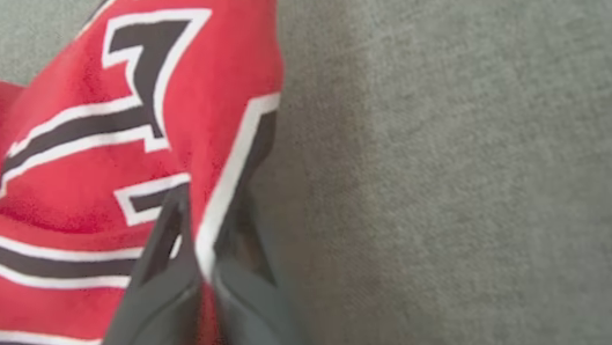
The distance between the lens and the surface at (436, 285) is 4.3 inches.
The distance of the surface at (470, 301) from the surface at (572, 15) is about 2.3 inches.
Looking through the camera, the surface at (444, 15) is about 5.0 inches away.
